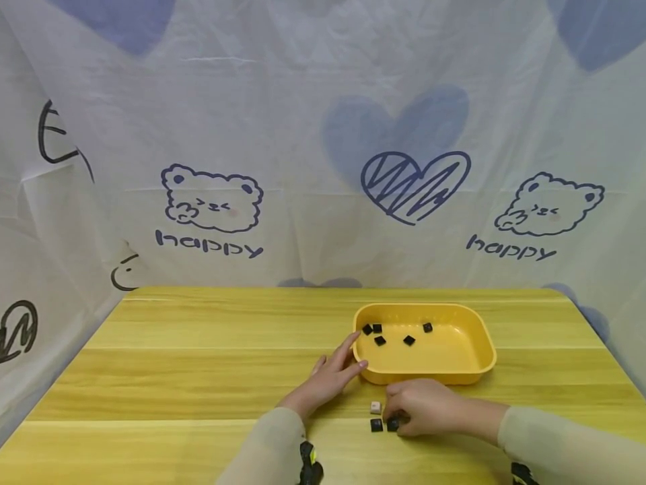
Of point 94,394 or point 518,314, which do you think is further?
point 518,314

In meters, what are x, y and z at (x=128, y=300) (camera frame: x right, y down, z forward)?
(-0.423, 0.141, 0.796)

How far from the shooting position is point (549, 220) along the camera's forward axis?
0.63 m

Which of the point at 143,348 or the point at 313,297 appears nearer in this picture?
the point at 143,348

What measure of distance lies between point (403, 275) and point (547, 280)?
0.34 meters

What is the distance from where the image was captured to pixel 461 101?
475 millimetres

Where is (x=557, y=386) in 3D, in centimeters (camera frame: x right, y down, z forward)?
(41.1, 28.1, 55.1)

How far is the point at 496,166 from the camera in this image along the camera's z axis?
551 mm

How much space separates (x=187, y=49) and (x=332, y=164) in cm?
25.6

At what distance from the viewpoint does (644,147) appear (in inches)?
19.35

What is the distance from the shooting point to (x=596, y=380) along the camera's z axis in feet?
1.82

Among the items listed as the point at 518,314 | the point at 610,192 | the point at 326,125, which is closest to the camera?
the point at 326,125

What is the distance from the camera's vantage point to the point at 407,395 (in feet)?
1.53

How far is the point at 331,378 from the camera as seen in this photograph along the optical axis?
0.52 meters

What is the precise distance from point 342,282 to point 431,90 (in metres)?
0.48

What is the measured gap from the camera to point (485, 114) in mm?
489

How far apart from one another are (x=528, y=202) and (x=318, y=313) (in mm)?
488

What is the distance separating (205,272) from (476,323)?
0.58 meters

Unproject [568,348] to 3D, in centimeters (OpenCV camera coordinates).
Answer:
(47.8, 22.9, 60.8)

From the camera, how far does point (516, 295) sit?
72.8cm

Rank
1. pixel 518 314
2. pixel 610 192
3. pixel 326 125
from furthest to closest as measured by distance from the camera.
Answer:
1. pixel 518 314
2. pixel 610 192
3. pixel 326 125

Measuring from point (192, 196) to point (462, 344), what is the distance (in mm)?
589

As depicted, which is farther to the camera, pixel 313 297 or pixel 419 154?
pixel 313 297
